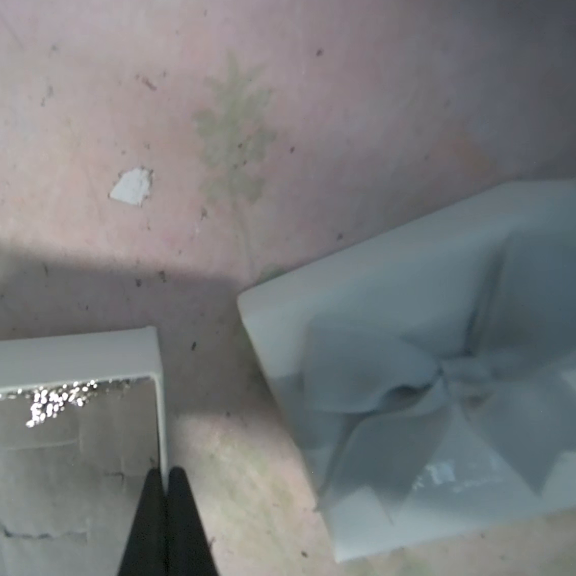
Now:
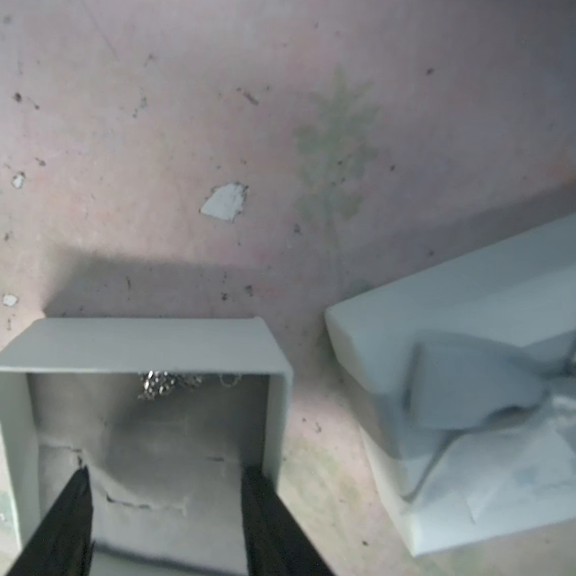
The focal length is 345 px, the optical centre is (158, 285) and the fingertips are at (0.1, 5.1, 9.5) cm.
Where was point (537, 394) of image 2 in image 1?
[429, 374]
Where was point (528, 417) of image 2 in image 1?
[421, 397]
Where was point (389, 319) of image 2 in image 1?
[286, 302]
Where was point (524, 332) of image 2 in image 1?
[417, 311]
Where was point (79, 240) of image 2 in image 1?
out of view
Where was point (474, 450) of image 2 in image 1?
[377, 438]
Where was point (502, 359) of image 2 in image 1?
[394, 337]
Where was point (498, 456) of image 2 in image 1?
[404, 444]
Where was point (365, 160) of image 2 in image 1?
[265, 142]
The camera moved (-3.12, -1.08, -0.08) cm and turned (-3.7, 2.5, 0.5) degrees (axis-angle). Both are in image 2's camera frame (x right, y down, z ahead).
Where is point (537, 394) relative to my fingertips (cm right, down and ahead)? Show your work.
Same point in image 1: (429, 374)
Lens distortion: small
Corrected for the turn = (429, 374) rotated by (3.7, -2.5, -0.5) degrees = (403, 346)
Shift in x = 403 - 537 = -134 px
Pixels from centre = 403 - 158 = 245 px
Depth = (focal length × move right - pixels from centre × move ahead) / shift = (345 × (-3.12) - 245 × (-0.08)) / (-134) = (-1076.4 - (-19.6)) / (-134) = -1056.8 / (-134) = 7.9 cm
Right of the camera ≈ 8.7 cm
Down from the camera ≈ 2.3 cm
From the fingertips = (right, down, depth) - fingertips = (8.7, 2.3, 7.9) - (0.1, 5.1, 9.5) = (8.6, -2.8, -1.6) cm
Is that point where the fingertips would close? no
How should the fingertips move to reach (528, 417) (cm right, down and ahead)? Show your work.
Same point in image 1: (421, 397)
Lens distortion: small
Corrected for the turn = (421, 397) rotated by (3.7, -2.5, -0.5) degrees = (394, 368)
Shift in x = 394 - 528 = -134 px
Pixels from centre = 394 - 158 = 236 px
Depth = (focal length × move right - pixels from centre × move ahead) / shift = (345 × (-3.12) - 236 × (-0.08)) / (-134) = (-1076.4 - (-18.88)) / (-134) = -1057.52 / (-134) = 7.9 cm
Right of the camera ≈ 8.5 cm
Down from the camera ≈ 2.8 cm
From the fingertips = (right, down, depth) - fingertips = (8.5, 2.8, 7.9) - (0.1, 5.1, 9.5) = (8.4, -2.3, -1.6) cm
Is that point where the fingertips would close? no
